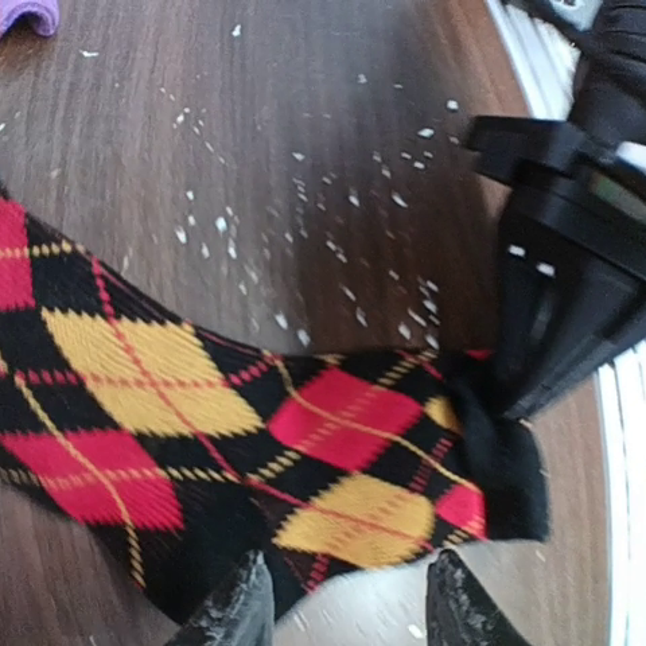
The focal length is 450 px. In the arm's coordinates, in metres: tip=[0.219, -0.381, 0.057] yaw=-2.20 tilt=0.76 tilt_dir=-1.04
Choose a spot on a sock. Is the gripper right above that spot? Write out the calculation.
Sock: at (201, 450)
Spot straight below the gripper: (300, 537)
Offset right in the picture ≈ -0.032 m
Offset up in the picture ≈ 0.027 m
Picture right, in the arm's axes = (cos(yaw), sin(yaw)) = (cos(-2.20), sin(-2.20)) = (-0.589, -0.808)
Picture up, in the arm's axes = (-sin(yaw), cos(yaw)) = (0.808, -0.589)
Move = offset right * picture right + offset up * picture up = -0.032 * (-0.589, -0.808) + 0.027 * (0.808, -0.589) = (0.041, 0.010) m
New position = tip + move = (0.219, -0.381) + (0.041, 0.010) = (0.260, -0.371) m
Distance to move = sqrt(0.041^2 + 0.010^2) = 0.042 m
Lined up (within 0.02 m)? 0.042 >= 0.02, so no
